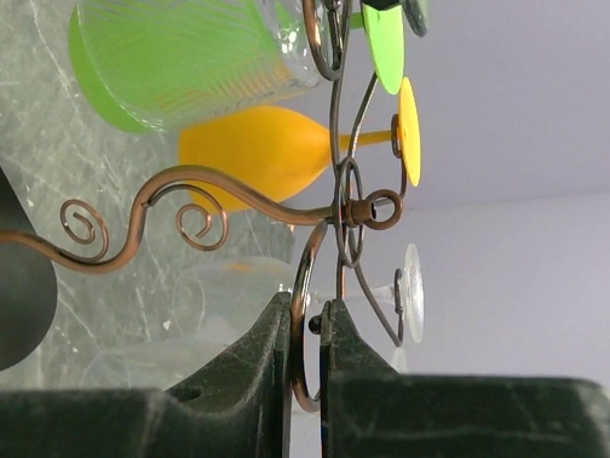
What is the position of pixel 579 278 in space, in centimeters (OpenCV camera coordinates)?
(42.2, 7.5, 70.4)

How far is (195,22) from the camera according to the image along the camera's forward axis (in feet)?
0.546

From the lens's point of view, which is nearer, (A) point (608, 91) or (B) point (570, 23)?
(B) point (570, 23)

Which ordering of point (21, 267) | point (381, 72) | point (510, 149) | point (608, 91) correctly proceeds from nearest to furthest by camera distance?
point (381, 72), point (21, 267), point (608, 91), point (510, 149)

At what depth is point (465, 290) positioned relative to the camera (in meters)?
0.763

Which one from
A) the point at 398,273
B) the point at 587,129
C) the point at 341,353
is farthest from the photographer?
the point at 587,129

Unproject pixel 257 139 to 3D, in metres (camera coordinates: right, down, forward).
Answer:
(-0.034, -0.063, 0.344)

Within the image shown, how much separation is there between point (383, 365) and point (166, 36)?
14.1 centimetres

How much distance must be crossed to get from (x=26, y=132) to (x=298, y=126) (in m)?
0.258

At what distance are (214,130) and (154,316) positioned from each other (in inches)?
11.88

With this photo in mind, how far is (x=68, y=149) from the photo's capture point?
0.477 m

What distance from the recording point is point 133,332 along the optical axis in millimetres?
538

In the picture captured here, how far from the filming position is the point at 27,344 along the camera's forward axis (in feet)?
1.310

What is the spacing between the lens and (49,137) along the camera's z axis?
45.8 cm

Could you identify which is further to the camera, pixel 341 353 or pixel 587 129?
pixel 587 129

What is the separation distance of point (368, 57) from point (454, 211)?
348 mm

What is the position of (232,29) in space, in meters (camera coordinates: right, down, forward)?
(-0.024, -0.067, 0.164)

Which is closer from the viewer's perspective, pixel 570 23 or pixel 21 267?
pixel 21 267

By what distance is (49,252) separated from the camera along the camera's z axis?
32.2 cm

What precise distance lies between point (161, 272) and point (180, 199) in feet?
0.335

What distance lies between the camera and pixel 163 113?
201mm

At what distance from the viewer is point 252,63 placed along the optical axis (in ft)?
0.563

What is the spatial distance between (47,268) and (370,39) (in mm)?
351
